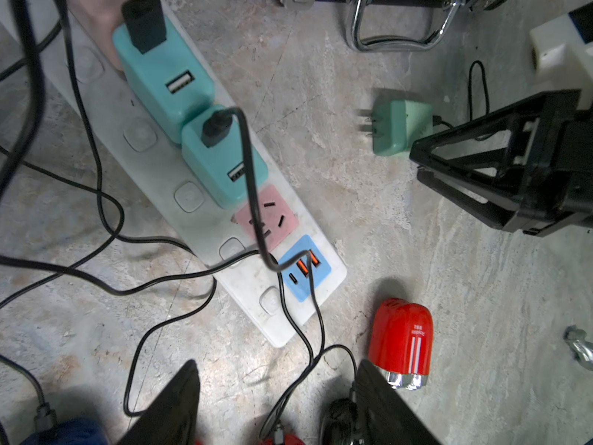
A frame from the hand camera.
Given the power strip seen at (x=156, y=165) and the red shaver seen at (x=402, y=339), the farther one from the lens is the red shaver.
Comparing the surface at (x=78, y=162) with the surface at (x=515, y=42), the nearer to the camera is the surface at (x=78, y=162).
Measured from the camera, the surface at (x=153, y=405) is 0.066 metres away.
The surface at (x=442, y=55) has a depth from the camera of 0.275 metres.
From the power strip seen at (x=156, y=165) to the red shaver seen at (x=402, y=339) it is 0.223 metres.
